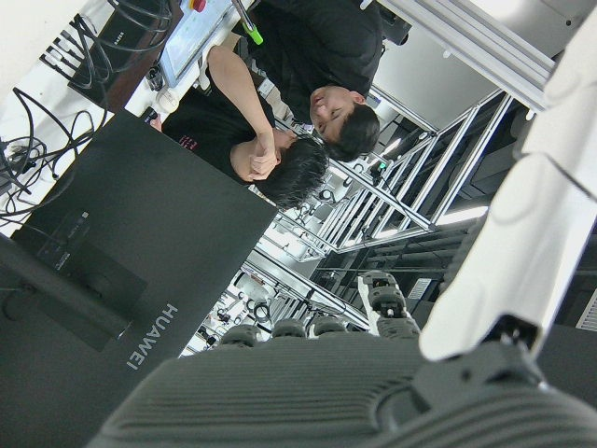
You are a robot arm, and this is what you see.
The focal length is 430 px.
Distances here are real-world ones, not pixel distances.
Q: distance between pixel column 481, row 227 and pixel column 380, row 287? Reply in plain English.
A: The vector from pixel column 481, row 227 to pixel column 380, row 287 has a length of 10.3 centimeters.
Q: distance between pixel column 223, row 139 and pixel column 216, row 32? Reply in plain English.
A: The vector from pixel column 223, row 139 to pixel column 216, row 32 has a length of 35.5 centimeters.
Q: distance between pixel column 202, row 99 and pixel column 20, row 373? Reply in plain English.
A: The vector from pixel column 202, row 99 to pixel column 20, row 373 has a length of 96.6 centimeters.
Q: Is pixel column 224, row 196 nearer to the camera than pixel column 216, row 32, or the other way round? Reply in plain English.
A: Of pixel column 216, row 32 and pixel column 224, row 196, the lower depth value goes to pixel column 224, row 196.
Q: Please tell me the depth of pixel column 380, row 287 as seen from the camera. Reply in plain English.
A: From the viewpoint of this photo, pixel column 380, row 287 is 19.1 centimeters away.
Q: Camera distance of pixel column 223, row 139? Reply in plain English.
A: Pixel column 223, row 139 has a depth from the camera of 136.2 centimeters.
